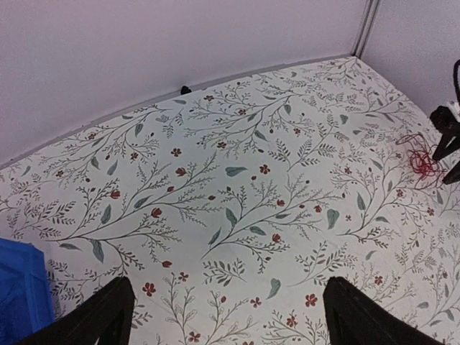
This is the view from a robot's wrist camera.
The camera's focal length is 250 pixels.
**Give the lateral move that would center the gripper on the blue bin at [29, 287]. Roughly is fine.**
left: 23 centimeters

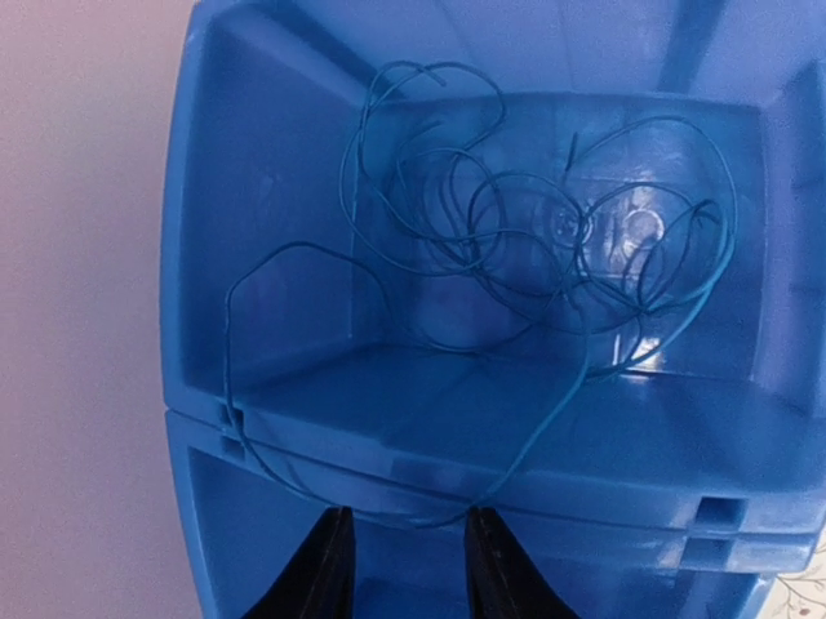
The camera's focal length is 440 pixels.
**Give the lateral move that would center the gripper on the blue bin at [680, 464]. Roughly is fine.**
right: 6 centimeters

